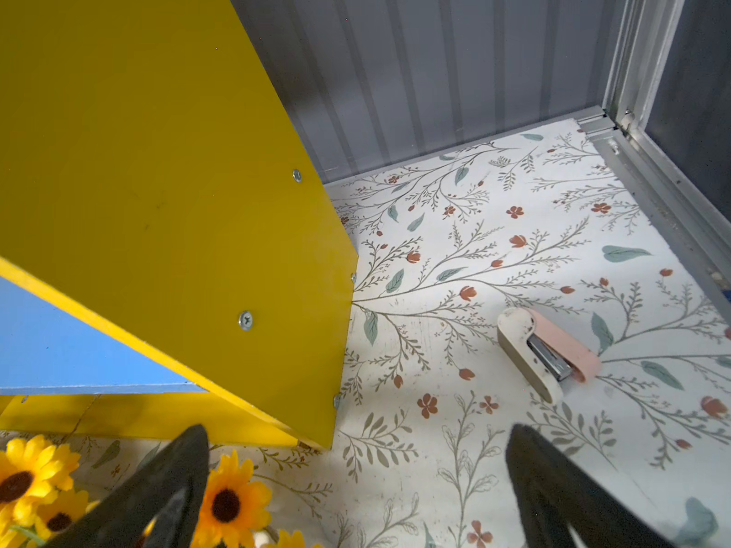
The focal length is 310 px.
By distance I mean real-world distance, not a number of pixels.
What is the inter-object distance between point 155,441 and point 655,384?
43.2cm

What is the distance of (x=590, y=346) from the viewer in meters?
0.24

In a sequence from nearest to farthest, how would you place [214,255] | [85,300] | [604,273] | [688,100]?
[85,300]
[214,255]
[604,273]
[688,100]

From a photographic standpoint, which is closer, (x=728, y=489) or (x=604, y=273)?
(x=728, y=489)

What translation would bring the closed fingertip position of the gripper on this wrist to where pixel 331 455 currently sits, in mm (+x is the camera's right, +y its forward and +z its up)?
(-27, 157, -89)

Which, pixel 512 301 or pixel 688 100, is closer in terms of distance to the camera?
pixel 512 301

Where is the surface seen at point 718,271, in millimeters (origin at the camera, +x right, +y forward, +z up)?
(286, 253, 2)

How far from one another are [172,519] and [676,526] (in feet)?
0.81

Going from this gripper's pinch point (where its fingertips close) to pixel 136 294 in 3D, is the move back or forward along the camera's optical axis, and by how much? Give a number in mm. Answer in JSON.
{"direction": "forward", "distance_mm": 25}

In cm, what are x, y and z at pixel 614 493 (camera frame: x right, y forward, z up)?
(14.8, 18.7, -12.2)

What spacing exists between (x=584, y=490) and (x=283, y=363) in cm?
17.3

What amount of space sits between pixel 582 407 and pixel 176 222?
0.27 m

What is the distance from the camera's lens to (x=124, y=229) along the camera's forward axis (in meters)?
0.12

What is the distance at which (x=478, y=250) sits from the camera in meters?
0.32

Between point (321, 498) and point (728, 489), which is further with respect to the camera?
point (321, 498)

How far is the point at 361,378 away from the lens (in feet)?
0.93

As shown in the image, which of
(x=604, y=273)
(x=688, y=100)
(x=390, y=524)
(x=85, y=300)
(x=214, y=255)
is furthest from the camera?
(x=688, y=100)

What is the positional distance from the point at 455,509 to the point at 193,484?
19.0 cm

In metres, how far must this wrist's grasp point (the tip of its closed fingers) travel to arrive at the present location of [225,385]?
0.10

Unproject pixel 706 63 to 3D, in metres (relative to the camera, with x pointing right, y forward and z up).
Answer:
(0.330, 0.297, 0.190)

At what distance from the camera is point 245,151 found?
0.19 metres

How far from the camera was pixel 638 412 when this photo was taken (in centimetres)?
20.5

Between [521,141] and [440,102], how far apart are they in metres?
0.12

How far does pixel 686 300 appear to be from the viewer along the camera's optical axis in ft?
0.76

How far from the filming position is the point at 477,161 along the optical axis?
40.5 cm

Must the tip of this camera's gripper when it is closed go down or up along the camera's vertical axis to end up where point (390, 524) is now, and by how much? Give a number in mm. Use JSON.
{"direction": "down", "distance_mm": 111}

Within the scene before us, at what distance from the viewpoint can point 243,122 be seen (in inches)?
7.65
